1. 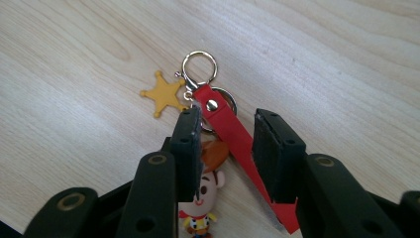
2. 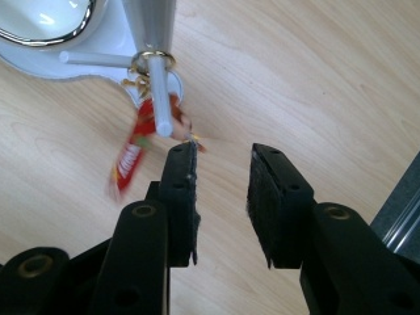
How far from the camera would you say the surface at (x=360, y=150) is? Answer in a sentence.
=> Seen from the camera, the surface at (x=360, y=150) lies at a depth of 37.8 cm.
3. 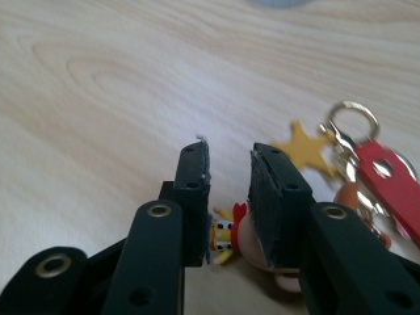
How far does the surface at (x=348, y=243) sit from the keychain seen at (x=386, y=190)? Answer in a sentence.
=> The 3D distance between the keychain seen at (x=386, y=190) and the surface at (x=348, y=243) comes to 7.7 cm.
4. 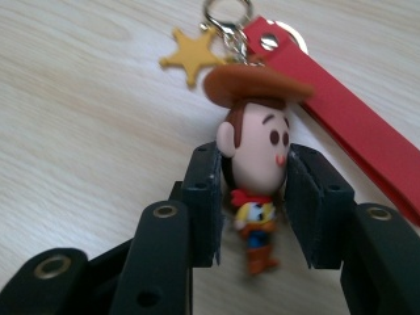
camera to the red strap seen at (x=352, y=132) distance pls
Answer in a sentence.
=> The depth of the red strap seen at (x=352, y=132) is 11.0 cm.
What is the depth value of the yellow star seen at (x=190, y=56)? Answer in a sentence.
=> The yellow star seen at (x=190, y=56) sits 13.0 cm from the camera.
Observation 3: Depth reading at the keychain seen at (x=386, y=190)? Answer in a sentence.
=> The range from the camera to the keychain seen at (x=386, y=190) is 12.3 cm.
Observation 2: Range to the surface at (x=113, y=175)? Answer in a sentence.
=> Relative to the camera, the surface at (x=113, y=175) sits at a depth of 32.5 cm.
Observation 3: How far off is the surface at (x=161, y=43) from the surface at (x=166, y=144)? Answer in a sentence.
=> The distance separating the surface at (x=166, y=144) and the surface at (x=161, y=43) is roughly 6.7 cm.
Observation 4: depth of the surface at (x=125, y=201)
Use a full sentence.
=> The distance from the camera to the surface at (x=125, y=201) comes out to 11.6 cm.
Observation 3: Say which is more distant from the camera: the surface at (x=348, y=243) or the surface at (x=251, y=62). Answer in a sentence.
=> Given the surface at (x=348, y=243) and the surface at (x=251, y=62), the farther one from the lens is the surface at (x=251, y=62).
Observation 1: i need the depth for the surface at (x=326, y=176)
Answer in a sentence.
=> The range from the camera to the surface at (x=326, y=176) is 6.3 cm.
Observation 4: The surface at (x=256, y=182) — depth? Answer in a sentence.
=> Along the camera's viewing axis, the surface at (x=256, y=182) is 8.5 cm out.
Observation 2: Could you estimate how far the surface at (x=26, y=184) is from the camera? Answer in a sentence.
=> The camera sees the surface at (x=26, y=184) at a depth of 31.1 cm.
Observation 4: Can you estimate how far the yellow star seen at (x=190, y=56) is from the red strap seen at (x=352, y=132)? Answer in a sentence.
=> Taking depth into account, the red strap seen at (x=352, y=132) and the yellow star seen at (x=190, y=56) are 7.7 cm apart.
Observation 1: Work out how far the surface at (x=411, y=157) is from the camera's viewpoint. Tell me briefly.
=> The depth at the surface at (x=411, y=157) is 14.7 cm.
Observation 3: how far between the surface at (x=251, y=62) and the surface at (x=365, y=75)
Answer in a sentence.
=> The surface at (x=251, y=62) and the surface at (x=365, y=75) are 6.0 cm apart.
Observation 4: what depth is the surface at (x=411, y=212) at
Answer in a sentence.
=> The camera is separated from the surface at (x=411, y=212) by 10.3 cm.
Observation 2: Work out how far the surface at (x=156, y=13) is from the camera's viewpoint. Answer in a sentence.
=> Looking through the camera, the surface at (x=156, y=13) is about 10.2 cm away.
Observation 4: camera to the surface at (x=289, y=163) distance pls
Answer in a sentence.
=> Looking through the camera, the surface at (x=289, y=163) is about 8.9 cm away.
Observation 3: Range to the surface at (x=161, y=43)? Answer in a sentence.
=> Along the camera's viewing axis, the surface at (x=161, y=43) is 16.7 cm out.
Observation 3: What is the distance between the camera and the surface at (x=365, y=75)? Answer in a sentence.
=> Measured from the camera, the surface at (x=365, y=75) is 15.0 cm away.
